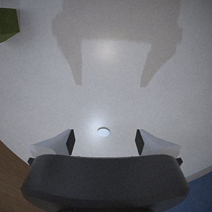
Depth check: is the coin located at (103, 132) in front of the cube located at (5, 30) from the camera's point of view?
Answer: No
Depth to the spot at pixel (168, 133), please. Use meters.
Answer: ~0.179 meters
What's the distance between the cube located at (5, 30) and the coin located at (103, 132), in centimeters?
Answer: ~18.6 centimeters
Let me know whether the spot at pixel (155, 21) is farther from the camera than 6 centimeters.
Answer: Yes
